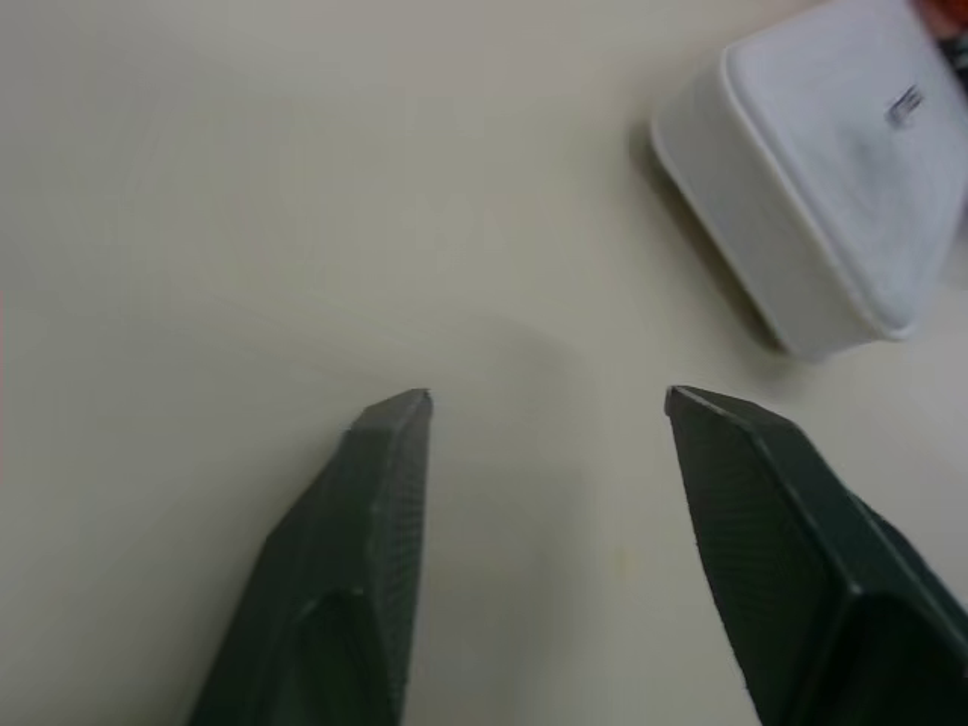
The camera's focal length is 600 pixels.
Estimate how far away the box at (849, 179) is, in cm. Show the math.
Real size: about 7.7 cm
Endpoints: (752, 35), (927, 295)
Size in the image = sqrt((927 - 752)^2 + (295 - 35)^2) = 313 px
Depth = focal length * real size / size in the image = 600 * 7.7 / 313 = 14.8 cm
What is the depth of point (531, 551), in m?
0.101
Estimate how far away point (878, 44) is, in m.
0.171
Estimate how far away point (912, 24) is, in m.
0.194
